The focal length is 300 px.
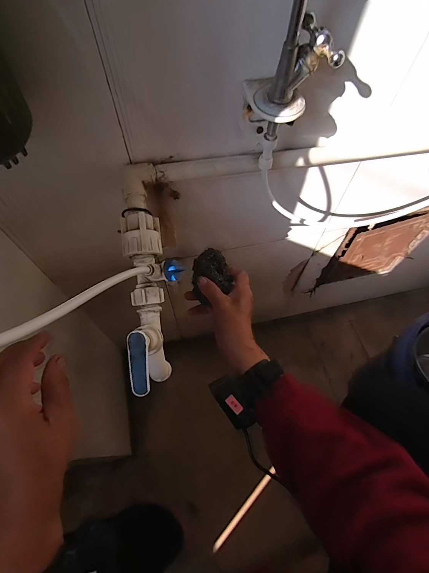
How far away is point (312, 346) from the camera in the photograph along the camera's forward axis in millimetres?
849

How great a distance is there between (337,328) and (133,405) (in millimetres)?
608

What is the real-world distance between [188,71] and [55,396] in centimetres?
30.8

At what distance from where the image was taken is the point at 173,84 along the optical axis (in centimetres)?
27.4

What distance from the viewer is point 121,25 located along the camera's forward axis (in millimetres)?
237

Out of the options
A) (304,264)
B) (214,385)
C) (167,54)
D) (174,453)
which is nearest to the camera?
(167,54)

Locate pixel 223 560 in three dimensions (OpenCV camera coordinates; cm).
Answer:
(1.9, 57.1, 62.1)

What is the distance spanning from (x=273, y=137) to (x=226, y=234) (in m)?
0.197

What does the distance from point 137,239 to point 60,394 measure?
0.512 feet

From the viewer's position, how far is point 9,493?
214 millimetres

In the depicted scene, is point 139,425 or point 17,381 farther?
point 139,425

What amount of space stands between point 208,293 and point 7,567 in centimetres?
32.2

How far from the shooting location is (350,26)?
260mm

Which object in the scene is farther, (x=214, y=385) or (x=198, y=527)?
(x=198, y=527)

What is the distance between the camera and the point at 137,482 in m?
0.674

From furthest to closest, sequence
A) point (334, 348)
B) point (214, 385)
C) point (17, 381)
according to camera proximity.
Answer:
point (334, 348) → point (214, 385) → point (17, 381)

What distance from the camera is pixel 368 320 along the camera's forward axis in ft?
2.876

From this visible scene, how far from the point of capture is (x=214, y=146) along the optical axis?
1.090 ft

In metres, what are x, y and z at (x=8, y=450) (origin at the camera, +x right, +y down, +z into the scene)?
(-0.149, 0.118, 0.216)

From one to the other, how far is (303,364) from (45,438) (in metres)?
0.709

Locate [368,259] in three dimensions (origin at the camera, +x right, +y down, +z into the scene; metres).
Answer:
(0.346, -0.061, 0.670)

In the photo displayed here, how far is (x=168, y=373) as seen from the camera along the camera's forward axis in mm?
318
